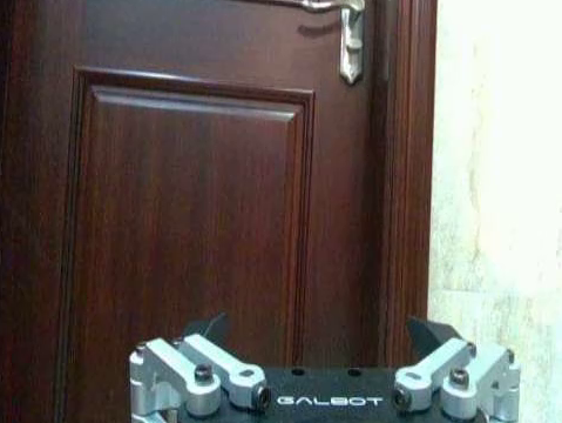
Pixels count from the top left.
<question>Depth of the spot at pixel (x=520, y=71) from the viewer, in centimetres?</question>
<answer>It's roughly 66.6 centimetres from the lens.</answer>
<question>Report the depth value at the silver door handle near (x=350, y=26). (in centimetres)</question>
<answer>Estimated at 74.8 centimetres.</answer>
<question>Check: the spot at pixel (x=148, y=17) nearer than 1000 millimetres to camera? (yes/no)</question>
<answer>yes</answer>
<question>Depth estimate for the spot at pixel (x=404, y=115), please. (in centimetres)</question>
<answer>Close to 64.3 centimetres.</answer>
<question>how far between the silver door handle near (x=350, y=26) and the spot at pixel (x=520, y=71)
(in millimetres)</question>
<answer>approx 318 millimetres</answer>
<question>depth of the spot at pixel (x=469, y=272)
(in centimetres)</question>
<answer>Somewhere near 65.5 centimetres.</answer>
